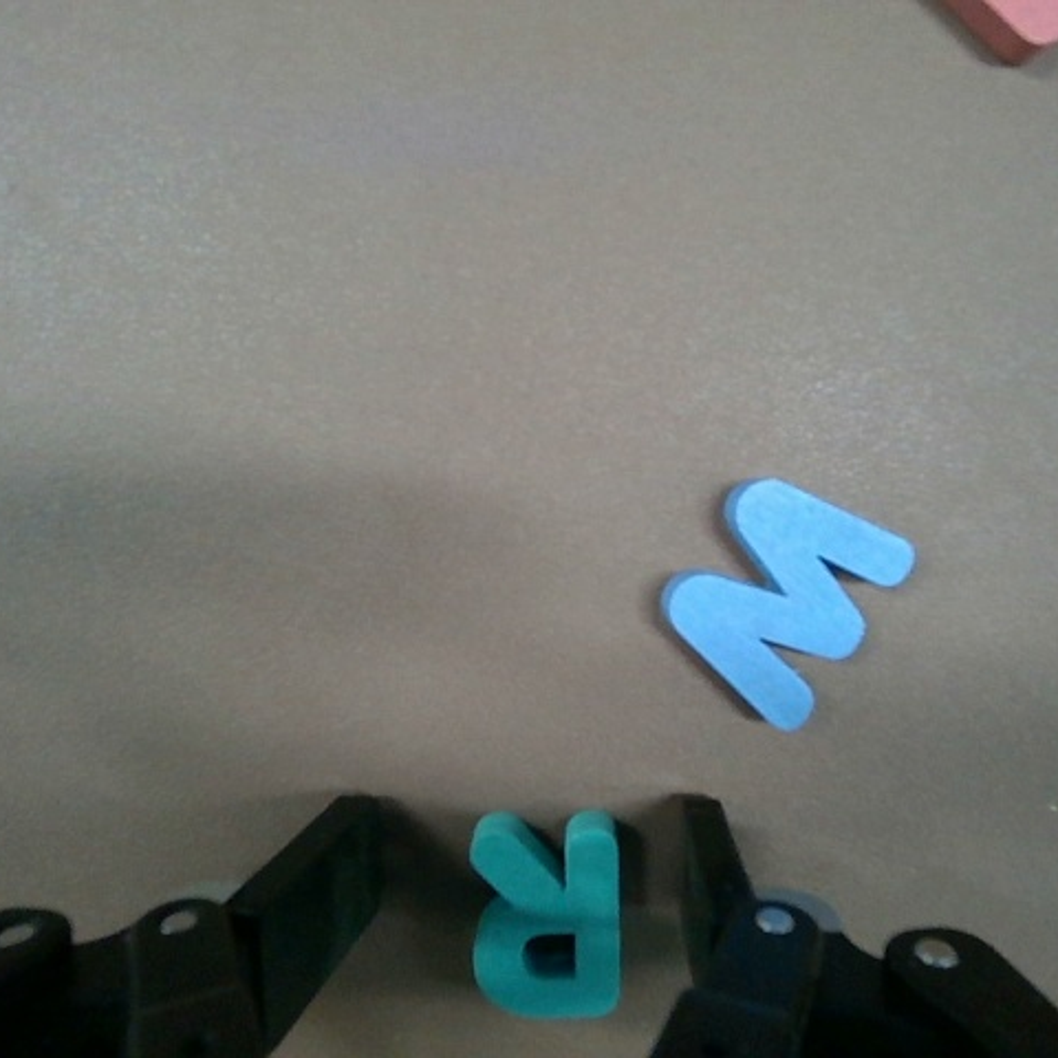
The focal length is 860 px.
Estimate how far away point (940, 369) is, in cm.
14.8
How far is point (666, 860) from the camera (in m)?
0.151
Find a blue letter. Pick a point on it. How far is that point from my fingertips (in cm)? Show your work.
Where the fingertips would meet: pixel (524, 861), depth ~ 16.4 cm
Blue letter: pixel (787, 530), depth ~ 14.0 cm
Forward = object depth - fingertip depth = 14.0 - 16.4 = -2.4 cm
Right of the fingertips ~ 4.5 cm
Down from the fingertips ~ -6.4 cm
Distance = sqrt(forward**2 + right**2 + down**2) = sqrt((-2.4)**2 + 4.5**2 + (-6.4)**2) = 8.2 cm
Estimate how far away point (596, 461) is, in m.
0.146
